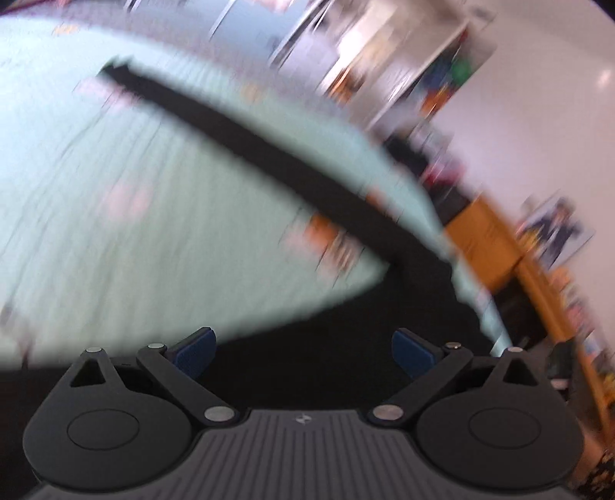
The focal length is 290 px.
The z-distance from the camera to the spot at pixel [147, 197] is 23.0 centimetres.
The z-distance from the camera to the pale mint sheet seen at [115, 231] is 18.9 centimetres.
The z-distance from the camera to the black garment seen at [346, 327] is 27.9 centimetres.
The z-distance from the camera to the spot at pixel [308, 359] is 22.6 centimetres.
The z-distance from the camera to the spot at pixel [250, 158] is 39.4 centimetres.
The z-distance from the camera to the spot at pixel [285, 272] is 28.1 centimetres.
